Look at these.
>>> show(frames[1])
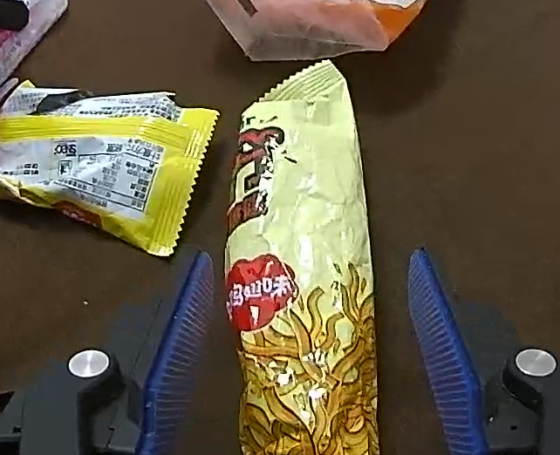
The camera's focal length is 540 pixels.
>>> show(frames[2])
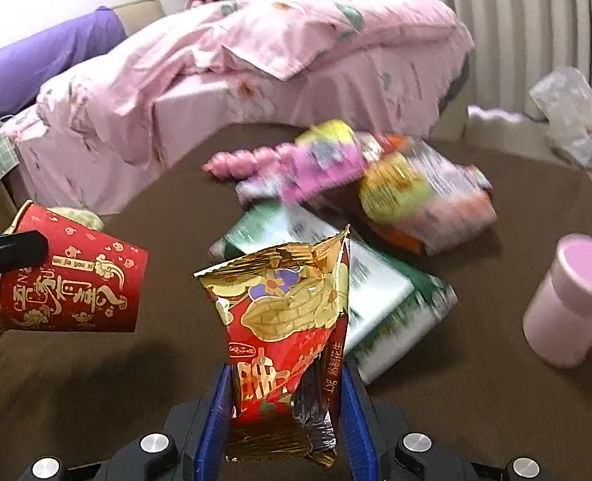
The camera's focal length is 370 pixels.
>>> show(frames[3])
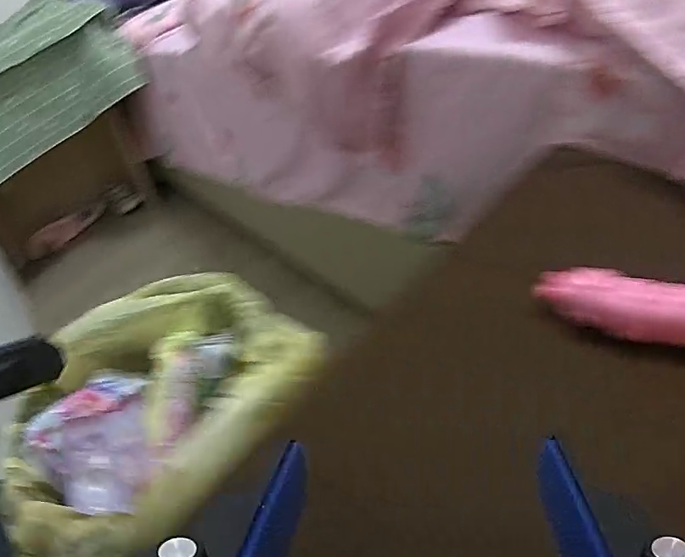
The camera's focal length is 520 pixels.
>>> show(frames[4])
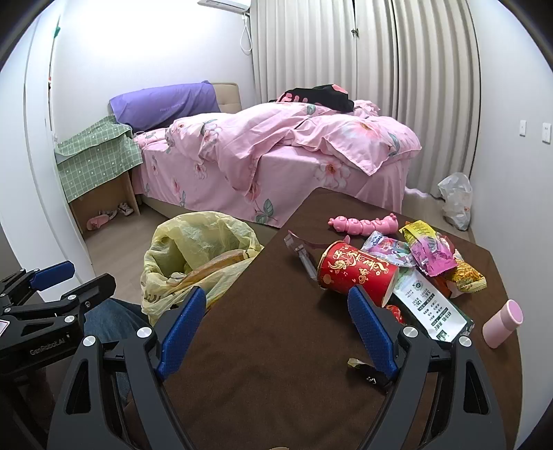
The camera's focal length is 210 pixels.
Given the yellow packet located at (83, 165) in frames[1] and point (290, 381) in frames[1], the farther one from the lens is the yellow packet located at (83, 165) in frames[1].
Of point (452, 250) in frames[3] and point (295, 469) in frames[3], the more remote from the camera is point (452, 250) in frames[3].
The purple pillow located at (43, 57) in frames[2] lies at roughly one hundred fifty-six centimetres from the camera.
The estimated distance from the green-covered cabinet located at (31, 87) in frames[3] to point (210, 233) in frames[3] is seventy-six centimetres.
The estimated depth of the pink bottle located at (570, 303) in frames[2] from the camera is sixteen centimetres.
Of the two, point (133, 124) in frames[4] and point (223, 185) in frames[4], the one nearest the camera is point (223, 185) in frames[4].
